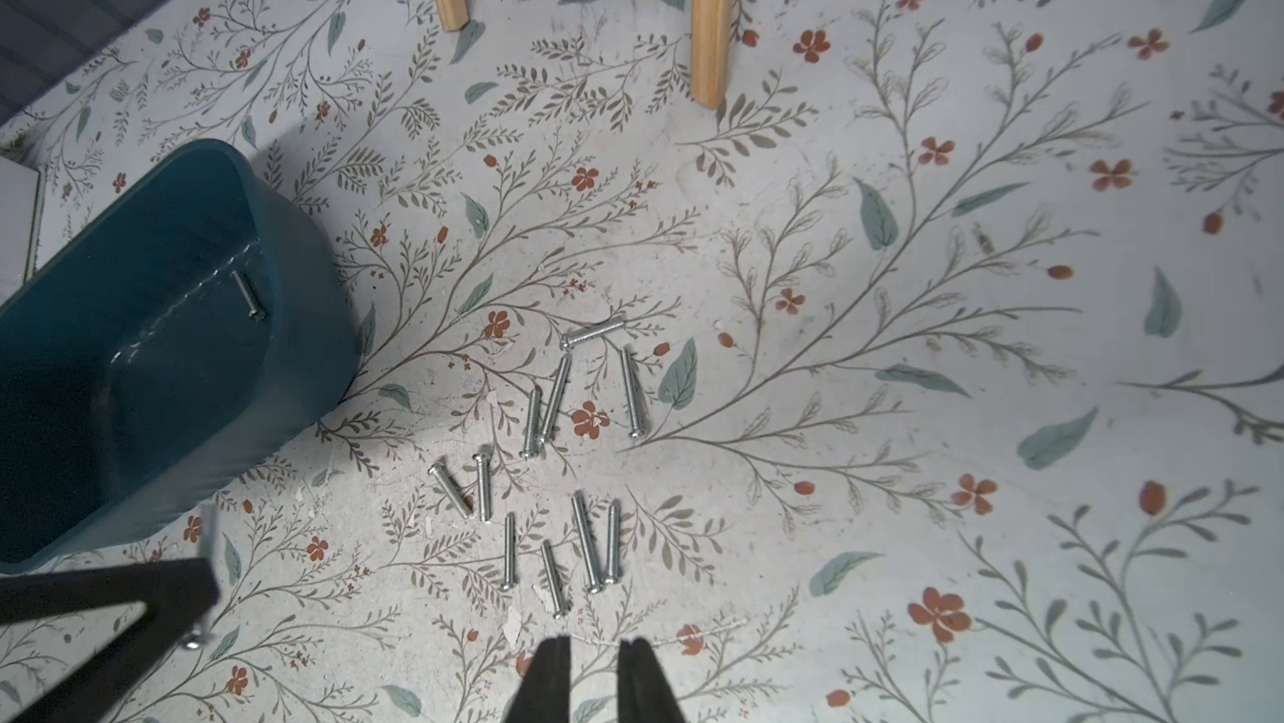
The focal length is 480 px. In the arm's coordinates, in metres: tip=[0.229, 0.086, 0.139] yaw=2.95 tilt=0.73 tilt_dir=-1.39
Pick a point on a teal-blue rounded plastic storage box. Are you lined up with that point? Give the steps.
Teal-blue rounded plastic storage box: at (307, 320)
Going straight down, the gripper lands at: (689, 569)
Gap right in the image: about -0.187 m
Gap up in the image: about 0.112 m
Image right, in the arm's axes = (cos(yaw), sin(yaw)) = (cos(2.95), sin(2.95)) = (-0.982, 0.190)
Image up, in the arm's axes = (-sin(yaw), cos(yaw)) = (-0.190, -0.982)
Move = gap right * image right + gap up * image up = -0.187 * (-0.982, 0.190) + 0.112 * (-0.190, -0.982) = (0.162, -0.146) m
New position = tip + move = (0.229, 0.086) + (0.162, -0.146) = (0.391, -0.060) m
Length of the move = sqrt(0.162^2 + (-0.146)^2) = 0.218 m
Lined up (within 0.02 m)? 0.218 >= 0.02, so no
